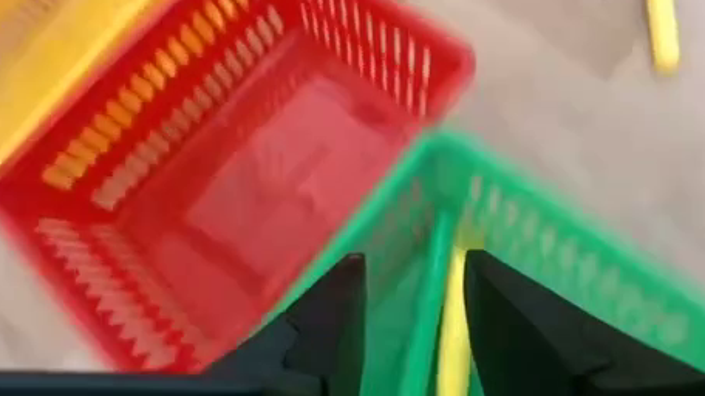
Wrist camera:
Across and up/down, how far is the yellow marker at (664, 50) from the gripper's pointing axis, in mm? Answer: It's 113 mm right and 36 mm up in the gripper's frame.
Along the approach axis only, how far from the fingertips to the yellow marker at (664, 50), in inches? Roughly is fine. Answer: 5 in more.
